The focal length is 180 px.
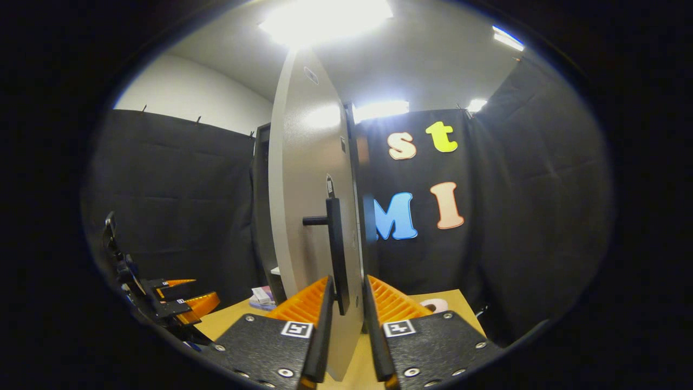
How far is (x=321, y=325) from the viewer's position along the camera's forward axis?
68 millimetres

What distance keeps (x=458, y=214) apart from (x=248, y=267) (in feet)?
4.533

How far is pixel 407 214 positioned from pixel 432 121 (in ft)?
2.430

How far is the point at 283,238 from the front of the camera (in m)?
0.122

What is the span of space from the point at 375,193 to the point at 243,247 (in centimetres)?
96.8

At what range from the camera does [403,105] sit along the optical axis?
7.341 feet

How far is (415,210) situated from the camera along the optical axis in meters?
0.909

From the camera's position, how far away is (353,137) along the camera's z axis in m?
0.456

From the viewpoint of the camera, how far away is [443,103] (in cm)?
204.0

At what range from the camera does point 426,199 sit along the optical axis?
0.900m

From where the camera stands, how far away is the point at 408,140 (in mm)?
1002

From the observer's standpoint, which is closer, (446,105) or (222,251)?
(222,251)

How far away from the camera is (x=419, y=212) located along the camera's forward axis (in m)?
0.900

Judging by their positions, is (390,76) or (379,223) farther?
(390,76)

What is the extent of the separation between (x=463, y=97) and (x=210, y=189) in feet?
10.848

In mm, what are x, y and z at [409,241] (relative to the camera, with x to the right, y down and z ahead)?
(341, 265, 892)

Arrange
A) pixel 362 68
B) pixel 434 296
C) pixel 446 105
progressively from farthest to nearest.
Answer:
pixel 446 105 > pixel 362 68 > pixel 434 296

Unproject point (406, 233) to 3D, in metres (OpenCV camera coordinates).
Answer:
(0.325, 0.214, 0.904)

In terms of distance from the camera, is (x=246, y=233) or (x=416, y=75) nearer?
(x=246, y=233)

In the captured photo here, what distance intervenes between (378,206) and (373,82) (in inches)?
74.41

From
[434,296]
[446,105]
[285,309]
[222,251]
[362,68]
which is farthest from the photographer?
[446,105]

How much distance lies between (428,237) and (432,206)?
199 millimetres

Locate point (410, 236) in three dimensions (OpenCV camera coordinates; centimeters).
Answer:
(34.9, 23.4, 89.3)
